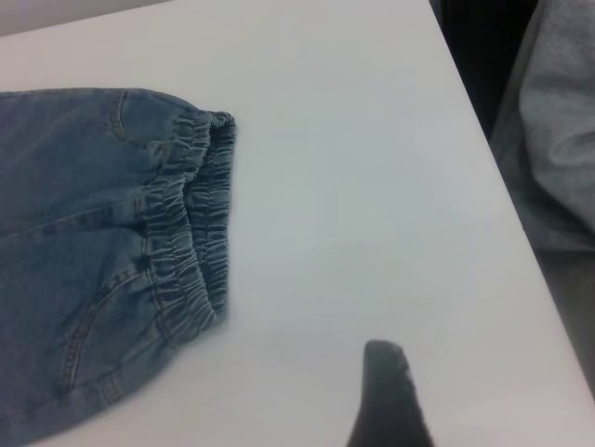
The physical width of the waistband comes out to 0.07 m.
